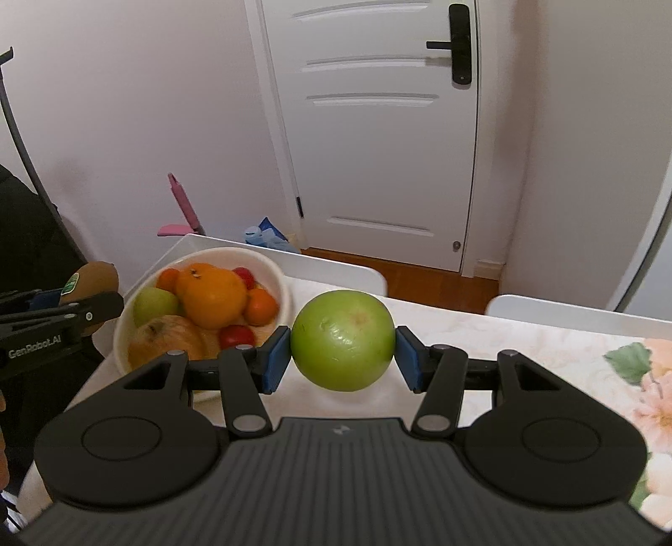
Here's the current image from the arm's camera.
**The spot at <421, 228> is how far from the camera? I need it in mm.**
1299 mm

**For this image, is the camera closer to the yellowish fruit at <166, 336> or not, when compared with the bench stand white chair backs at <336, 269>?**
Yes

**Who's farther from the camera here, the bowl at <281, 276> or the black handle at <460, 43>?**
The black handle

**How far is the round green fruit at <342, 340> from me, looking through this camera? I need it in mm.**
118 mm

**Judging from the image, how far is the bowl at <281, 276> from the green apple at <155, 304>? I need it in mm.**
136 mm

